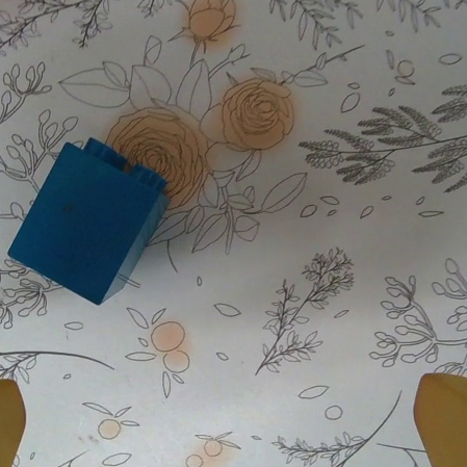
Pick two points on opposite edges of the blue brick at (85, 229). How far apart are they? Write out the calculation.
True size: about 4.6 cm
Edges: (58, 282), (124, 159)
Apparent size = sqrt((124 - 58)^2 + (282 - 159)^2) = 140 px
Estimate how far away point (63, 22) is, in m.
0.147
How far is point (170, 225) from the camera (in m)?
0.151
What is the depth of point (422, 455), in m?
0.154
